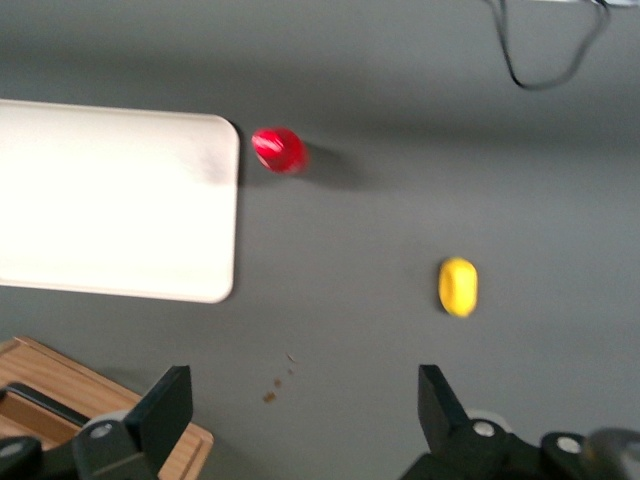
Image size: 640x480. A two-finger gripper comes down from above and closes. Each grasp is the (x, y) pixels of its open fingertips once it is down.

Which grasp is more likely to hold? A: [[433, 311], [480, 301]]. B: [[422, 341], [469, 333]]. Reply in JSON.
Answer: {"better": "A", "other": "misses"}

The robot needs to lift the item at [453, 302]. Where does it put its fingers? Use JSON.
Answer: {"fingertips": [[433, 283], [479, 284]]}

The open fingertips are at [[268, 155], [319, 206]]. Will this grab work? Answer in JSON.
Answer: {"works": false, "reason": "finger_hits_object"}

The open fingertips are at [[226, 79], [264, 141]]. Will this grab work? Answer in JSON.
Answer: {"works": false, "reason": "finger_hits_object"}

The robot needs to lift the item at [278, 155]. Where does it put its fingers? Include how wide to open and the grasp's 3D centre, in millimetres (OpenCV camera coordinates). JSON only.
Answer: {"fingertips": [[261, 175], [293, 130]], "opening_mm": 57, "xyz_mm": [-49, -90, 397]}

